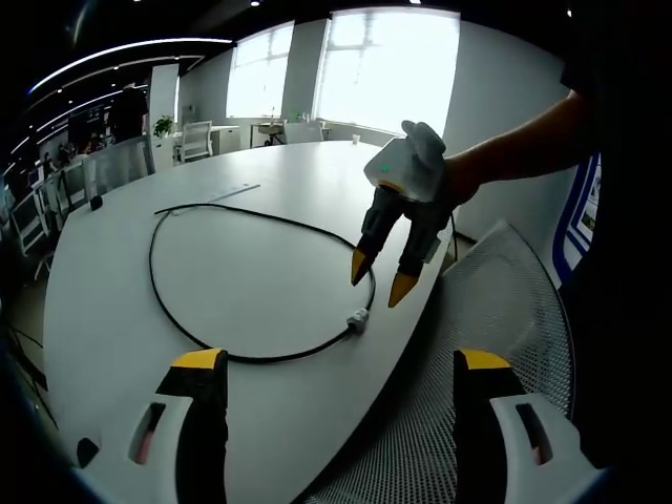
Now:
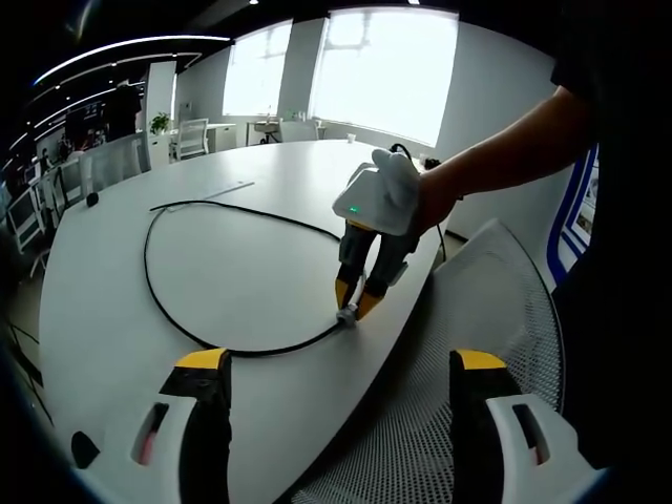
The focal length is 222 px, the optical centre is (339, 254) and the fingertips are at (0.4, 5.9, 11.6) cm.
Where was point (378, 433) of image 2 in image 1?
[389, 437]
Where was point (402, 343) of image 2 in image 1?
[413, 348]
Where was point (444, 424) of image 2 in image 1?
[450, 426]
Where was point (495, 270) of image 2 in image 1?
[503, 271]
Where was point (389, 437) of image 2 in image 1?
[399, 440]
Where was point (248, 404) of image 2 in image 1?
[253, 411]
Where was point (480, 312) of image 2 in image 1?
[489, 315]
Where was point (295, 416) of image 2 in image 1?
[303, 423]
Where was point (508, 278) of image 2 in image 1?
[516, 280]
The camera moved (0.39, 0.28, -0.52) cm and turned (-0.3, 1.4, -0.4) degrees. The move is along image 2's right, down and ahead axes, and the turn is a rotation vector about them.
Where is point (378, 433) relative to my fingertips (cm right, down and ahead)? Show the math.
Match in image 1: (389, 437)
Lens distortion: too large to triangulate
Depth: about 16.6 cm
Right of the camera: about 3.9 cm
Down from the camera: about 17.8 cm
Offset = (right, down, depth) - fingertips = (3.9, 17.8, 16.6) - (0.4, 5.9, 11.6) = (3.5, 11.9, 5.0) cm
Would the fingertips close on that exact spot? no
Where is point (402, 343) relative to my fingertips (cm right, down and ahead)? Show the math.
Match in image 1: (413, 348)
Lens distortion: small
With the camera's turn undone = (413, 348) rotated by (0.3, -1.4, 0.4) degrees = (406, 346)
Disparity in x = 406 - 402 = 4 px, too small to triangulate
Depth: about 29.0 cm
Right of the camera: about 9.0 cm
Down from the camera: about 12.8 cm
Offset = (right, down, depth) - fingertips = (9.0, 12.8, 29.0) - (0.4, 5.9, 11.6) = (8.6, 6.9, 17.4) cm
Would the fingertips close on that exact spot? no
